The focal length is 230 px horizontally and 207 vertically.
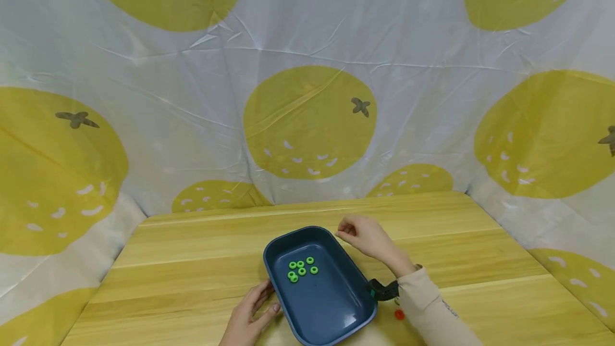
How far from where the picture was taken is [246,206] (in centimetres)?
69.3

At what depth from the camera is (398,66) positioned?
1.598 ft

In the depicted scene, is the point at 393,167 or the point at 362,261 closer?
the point at 362,261

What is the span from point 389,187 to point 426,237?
0.21 meters

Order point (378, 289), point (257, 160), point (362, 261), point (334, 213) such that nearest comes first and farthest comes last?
point (378, 289) < point (362, 261) < point (257, 160) < point (334, 213)

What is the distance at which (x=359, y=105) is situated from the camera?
20.99 inches

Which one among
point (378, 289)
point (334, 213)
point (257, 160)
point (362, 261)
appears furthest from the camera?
point (334, 213)

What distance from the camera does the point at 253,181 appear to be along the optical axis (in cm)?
63.8

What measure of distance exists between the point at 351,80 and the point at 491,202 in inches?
22.64

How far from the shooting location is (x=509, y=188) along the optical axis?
0.61 meters

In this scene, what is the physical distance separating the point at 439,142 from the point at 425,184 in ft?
0.57

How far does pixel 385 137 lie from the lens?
600 millimetres

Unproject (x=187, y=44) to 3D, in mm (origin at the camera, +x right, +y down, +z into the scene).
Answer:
(-220, -248, 393)

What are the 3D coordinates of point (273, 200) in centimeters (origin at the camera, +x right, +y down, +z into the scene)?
(-12.5, 9.2, 69.6)

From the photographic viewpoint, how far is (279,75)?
45.1 cm

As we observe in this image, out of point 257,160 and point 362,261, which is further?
point 257,160

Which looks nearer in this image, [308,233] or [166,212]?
[308,233]

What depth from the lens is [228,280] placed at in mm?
500

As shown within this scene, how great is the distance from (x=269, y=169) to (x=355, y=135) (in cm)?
24.6

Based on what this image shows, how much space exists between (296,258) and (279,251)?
0.156 ft

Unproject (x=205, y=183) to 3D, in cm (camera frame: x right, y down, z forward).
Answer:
(-29.2, 3.0, 61.1)

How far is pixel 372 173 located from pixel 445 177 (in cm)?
25.2

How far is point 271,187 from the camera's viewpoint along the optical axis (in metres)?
0.65
